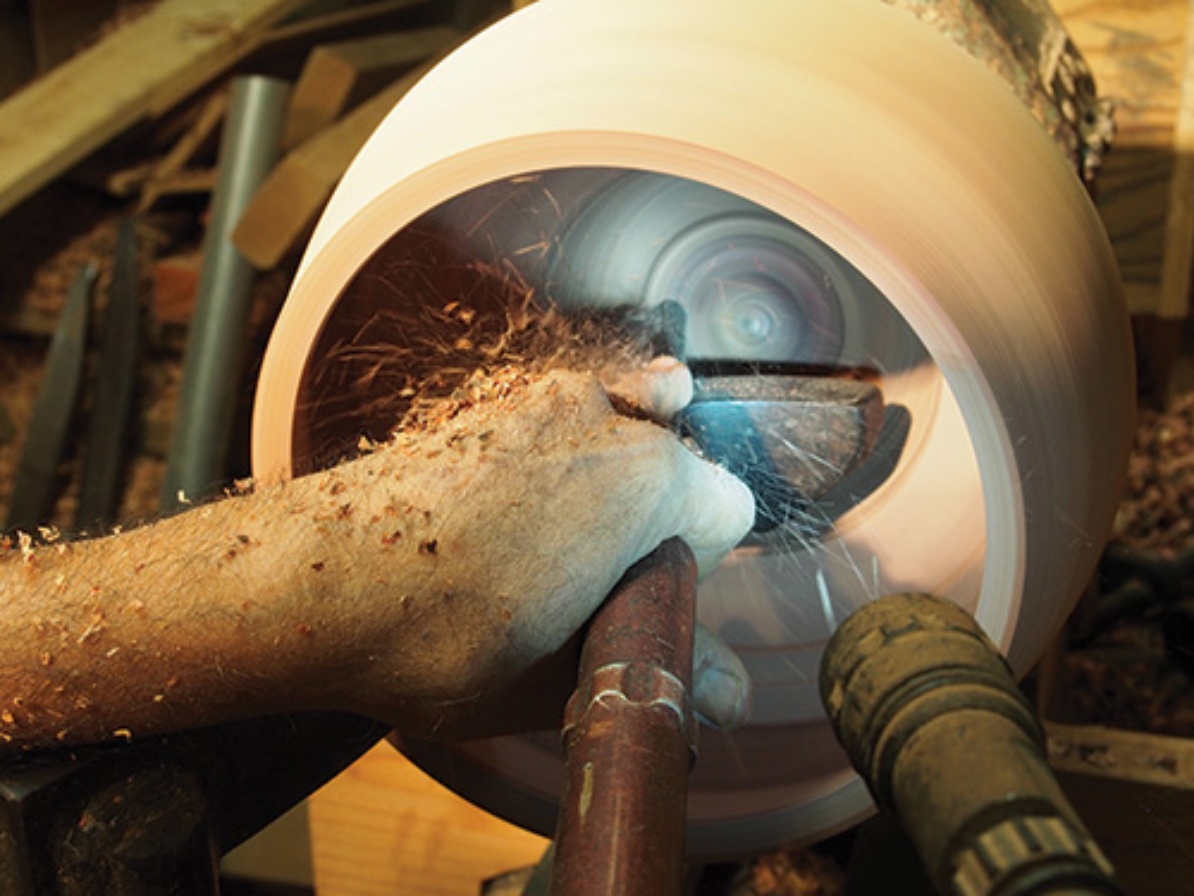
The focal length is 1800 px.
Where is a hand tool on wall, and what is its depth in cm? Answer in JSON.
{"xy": [113, 390], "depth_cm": 141.6}
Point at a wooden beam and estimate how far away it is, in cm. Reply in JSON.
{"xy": [314, 175], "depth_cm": 125.6}
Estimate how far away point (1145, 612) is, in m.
1.18
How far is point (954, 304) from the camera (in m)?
0.78
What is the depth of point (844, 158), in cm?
77.6
